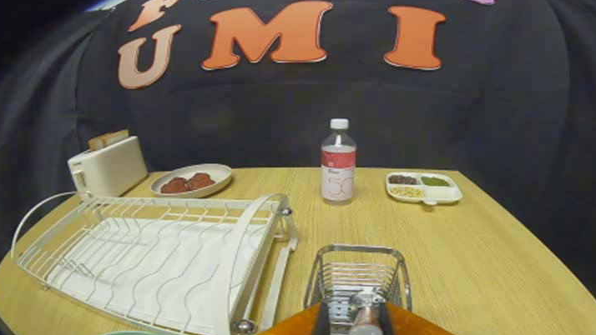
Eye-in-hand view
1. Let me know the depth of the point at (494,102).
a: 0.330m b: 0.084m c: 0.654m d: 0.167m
c: 0.654m
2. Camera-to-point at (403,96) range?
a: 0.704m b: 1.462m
a: 0.704m
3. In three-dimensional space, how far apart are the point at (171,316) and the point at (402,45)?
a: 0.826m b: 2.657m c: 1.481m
a: 0.826m
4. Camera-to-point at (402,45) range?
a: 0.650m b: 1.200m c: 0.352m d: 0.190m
a: 0.650m
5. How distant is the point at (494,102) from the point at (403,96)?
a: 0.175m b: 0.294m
b: 0.294m
